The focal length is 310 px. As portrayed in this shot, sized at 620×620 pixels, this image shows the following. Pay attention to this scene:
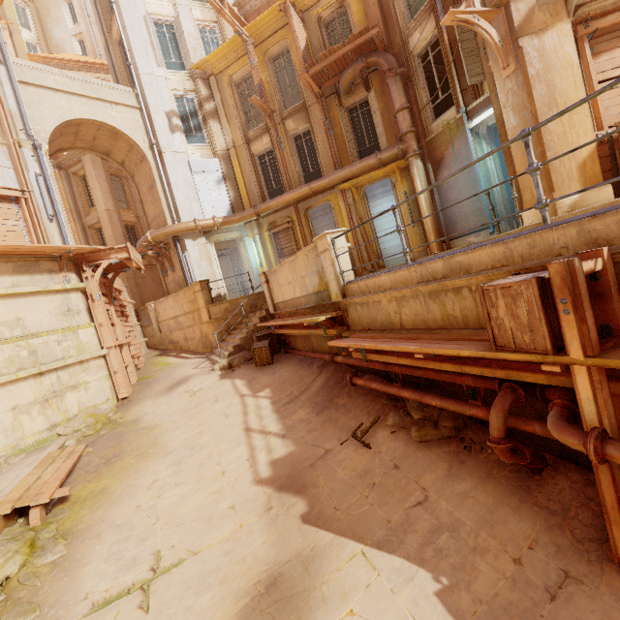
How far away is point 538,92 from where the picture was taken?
612cm

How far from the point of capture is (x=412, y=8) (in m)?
12.0

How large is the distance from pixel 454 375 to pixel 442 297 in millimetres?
1077

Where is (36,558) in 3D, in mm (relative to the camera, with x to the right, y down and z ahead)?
(-3821, 3469, 4328)

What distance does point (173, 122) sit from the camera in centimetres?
1567

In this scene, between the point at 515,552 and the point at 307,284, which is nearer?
the point at 515,552

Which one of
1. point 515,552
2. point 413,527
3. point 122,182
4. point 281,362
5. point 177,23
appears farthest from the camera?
point 122,182

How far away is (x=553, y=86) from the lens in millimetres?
6094

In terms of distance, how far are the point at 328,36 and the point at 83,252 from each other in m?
14.0

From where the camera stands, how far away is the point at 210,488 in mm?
5207

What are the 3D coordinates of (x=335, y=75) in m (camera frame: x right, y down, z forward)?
(1.12, -10.28, 13.56)

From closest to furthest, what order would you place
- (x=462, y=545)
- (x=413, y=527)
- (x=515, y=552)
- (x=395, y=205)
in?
(x=515, y=552), (x=462, y=545), (x=413, y=527), (x=395, y=205)

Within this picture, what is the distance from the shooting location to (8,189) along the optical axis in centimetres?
1023

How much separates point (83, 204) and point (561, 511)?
93.5 feet

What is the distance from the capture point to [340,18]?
45.9ft

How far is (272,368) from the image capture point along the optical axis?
928 cm

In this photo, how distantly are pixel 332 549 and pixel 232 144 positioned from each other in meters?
17.9

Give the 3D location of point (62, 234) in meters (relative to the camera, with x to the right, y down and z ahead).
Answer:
(-8.90, -2.70, 11.15)

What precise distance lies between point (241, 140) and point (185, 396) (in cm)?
1361

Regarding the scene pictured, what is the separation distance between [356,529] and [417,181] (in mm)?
12133

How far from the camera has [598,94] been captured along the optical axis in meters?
2.54

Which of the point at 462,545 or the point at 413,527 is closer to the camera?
the point at 462,545

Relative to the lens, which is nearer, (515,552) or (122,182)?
(515,552)
